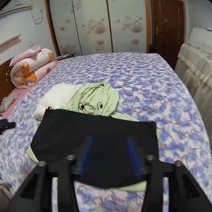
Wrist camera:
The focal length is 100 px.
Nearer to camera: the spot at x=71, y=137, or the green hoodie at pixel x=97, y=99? The spot at x=71, y=137
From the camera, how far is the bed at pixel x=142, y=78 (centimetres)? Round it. 68 centimetres
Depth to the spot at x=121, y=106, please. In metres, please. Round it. 0.50 metres
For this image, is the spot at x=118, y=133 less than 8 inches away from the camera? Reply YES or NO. NO
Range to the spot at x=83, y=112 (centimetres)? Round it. 49 centimetres
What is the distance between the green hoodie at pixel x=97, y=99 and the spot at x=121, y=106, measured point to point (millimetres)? 126 millimetres
